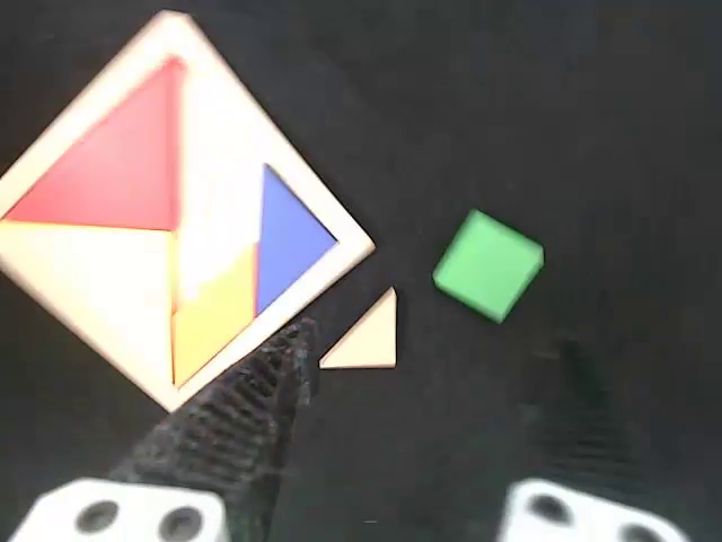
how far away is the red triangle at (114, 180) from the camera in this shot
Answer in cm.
21.0 centimetres.

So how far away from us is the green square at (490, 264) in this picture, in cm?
22.8 centimetres.

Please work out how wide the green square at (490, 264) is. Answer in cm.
3.9 centimetres.

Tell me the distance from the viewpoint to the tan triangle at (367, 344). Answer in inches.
9.5 inches.

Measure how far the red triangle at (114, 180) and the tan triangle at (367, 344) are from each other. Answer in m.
0.131 metres.

